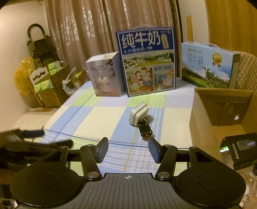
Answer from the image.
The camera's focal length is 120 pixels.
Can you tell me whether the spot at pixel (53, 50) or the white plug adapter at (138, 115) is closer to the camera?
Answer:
The white plug adapter at (138, 115)
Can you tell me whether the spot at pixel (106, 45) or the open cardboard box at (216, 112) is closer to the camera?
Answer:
The open cardboard box at (216, 112)
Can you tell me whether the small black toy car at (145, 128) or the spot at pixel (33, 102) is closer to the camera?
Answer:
The small black toy car at (145, 128)
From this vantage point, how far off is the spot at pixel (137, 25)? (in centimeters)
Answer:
~117.1 centimeters
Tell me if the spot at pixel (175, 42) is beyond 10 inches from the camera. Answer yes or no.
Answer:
Yes
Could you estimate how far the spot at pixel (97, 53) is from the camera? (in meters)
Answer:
~1.468 meters
